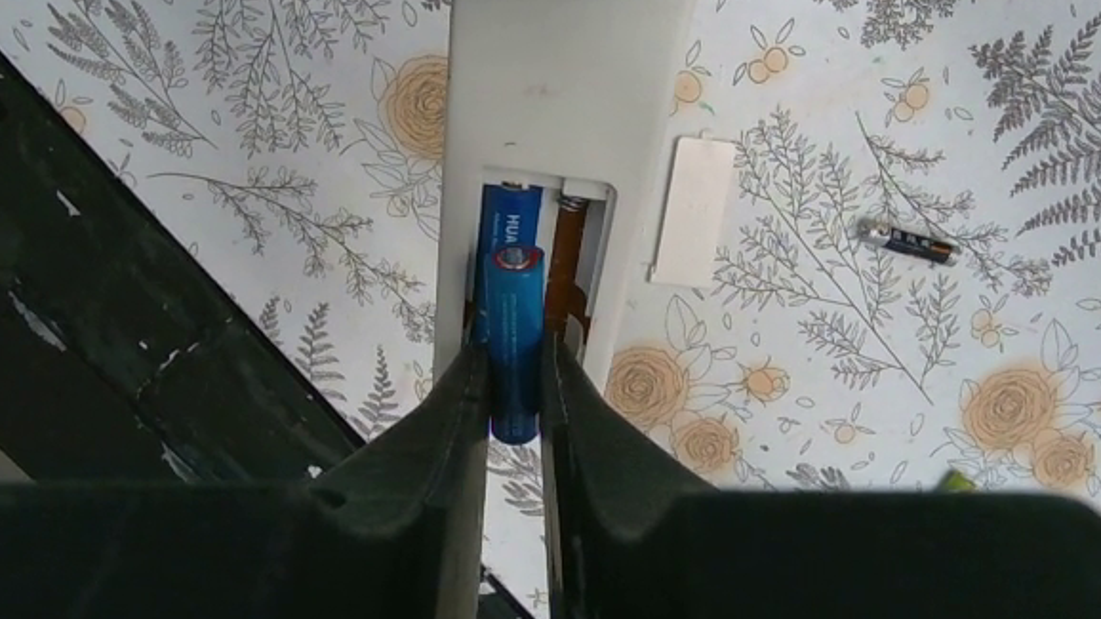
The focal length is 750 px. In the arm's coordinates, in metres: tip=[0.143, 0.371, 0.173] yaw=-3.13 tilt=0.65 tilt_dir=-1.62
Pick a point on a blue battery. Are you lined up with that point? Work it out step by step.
Blue battery: at (513, 311)
Spot straight below the gripper: (515, 357)
Gap right in the picture ≈ -0.001 m
Gap up in the picture ≈ 0.014 m
Picture right, in the arm's axes = (cos(yaw), sin(yaw)) = (cos(-3.13), sin(-3.13)) = (-1.000, -0.012)
Picture up, in the arm's axes = (-sin(yaw), cos(yaw)) = (0.012, -1.000)
Move = gap right * picture right + gap up * picture up = -0.001 * (-1.000, -0.012) + 0.014 * (0.012, -1.000) = (0.001, -0.014) m
Goal = tip + move = (0.143, 0.371) + (0.001, -0.014) = (0.144, 0.357) m
Distance to move = sqrt(0.001^2 + (-0.014)^2) = 0.014 m
Lined up (within 0.02 m)? 0.014 < 0.02, so yes
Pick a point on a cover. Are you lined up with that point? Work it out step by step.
Cover: at (694, 212)
Spot straight below the gripper: (515, 357)
Gap right in the picture ≈ 0.078 m
Gap up in the picture ≈ 0.004 m
Picture right, in the arm's axes = (cos(yaw), sin(yaw)) = (cos(-3.13), sin(-3.13)) = (-1.000, -0.012)
Picture up, in the arm's axes = (-sin(yaw), cos(yaw)) = (0.012, -1.000)
Move = gap right * picture right + gap up * picture up = 0.078 * (-1.000, -0.012) + 0.004 * (0.012, -1.000) = (-0.078, -0.005) m
Goal = tip + move = (0.143, 0.371) + (-0.078, -0.005) = (0.065, 0.366) m
Distance to move = sqrt((-0.078)^2 + (-0.005)^2) = 0.078 m
Lined up (within 0.02 m)? 0.078 >= 0.02, so no
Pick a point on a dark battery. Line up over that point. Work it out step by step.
Dark battery: at (907, 240)
Spot straight below the gripper: (515, 357)
Gap right in the picture ≈ 0.166 m
Gap up in the picture ≈ -0.008 m (measured parallel to the ground, though from here the point appears above the landing spot)
Picture right, in the arm's axes = (cos(yaw), sin(yaw)) = (cos(-3.13), sin(-3.13)) = (-1.000, -0.012)
Picture up, in the arm's axes = (-sin(yaw), cos(yaw)) = (0.012, -1.000)
Move = gap right * picture right + gap up * picture up = 0.166 * (-1.000, -0.012) + (-0.008) * (0.012, -1.000) = (-0.166, 0.006) m
Goal = tip + move = (0.143, 0.371) + (-0.166, 0.006) = (-0.023, 0.377) m
Distance to move = sqrt((-0.166)^2 + 0.006^2) = 0.166 m
Already lined up (within 0.02 m)? 0.166 >= 0.02, so no
